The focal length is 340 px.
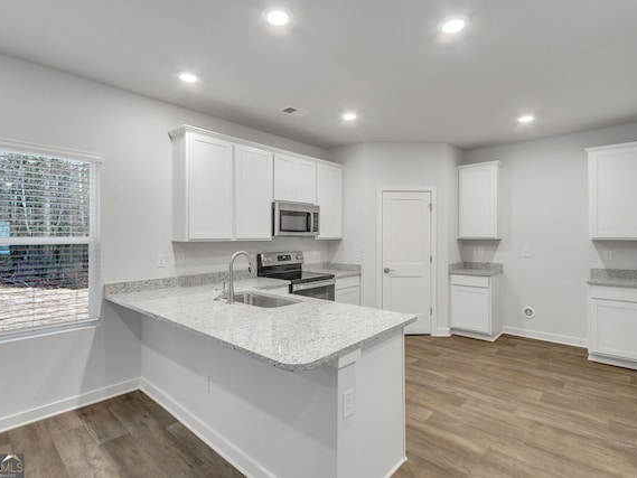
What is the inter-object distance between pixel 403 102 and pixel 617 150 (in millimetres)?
2420

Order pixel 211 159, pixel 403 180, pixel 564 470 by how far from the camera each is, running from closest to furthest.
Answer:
1. pixel 564 470
2. pixel 211 159
3. pixel 403 180

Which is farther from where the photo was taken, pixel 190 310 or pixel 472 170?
pixel 472 170

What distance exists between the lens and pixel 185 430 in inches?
92.8

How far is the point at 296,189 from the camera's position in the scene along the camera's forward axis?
4.13 m

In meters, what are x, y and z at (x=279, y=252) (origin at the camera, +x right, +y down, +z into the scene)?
(-0.48, 0.16, 4.21)

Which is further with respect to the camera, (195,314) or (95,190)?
(95,190)

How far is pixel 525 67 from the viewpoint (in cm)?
259

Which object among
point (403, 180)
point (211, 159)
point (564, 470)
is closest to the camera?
point (564, 470)

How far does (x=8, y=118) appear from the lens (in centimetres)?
236

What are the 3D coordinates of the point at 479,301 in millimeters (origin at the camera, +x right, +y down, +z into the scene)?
(2067, 805, 4460)

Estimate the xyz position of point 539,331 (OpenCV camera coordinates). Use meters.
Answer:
(2.88, 1.22, 4.56)

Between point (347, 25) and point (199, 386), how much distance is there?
2491 mm

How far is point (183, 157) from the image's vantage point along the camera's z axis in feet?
10.0

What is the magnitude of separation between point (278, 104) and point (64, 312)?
99.8 inches

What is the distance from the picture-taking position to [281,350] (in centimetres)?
145

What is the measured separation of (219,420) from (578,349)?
423 centimetres

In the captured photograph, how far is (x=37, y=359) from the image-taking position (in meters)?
2.48

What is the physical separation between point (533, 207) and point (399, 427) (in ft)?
12.5

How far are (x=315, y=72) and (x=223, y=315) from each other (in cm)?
191

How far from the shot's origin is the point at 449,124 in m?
3.93

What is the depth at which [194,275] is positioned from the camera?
11.0 feet

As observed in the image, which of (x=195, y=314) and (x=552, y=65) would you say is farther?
(x=552, y=65)
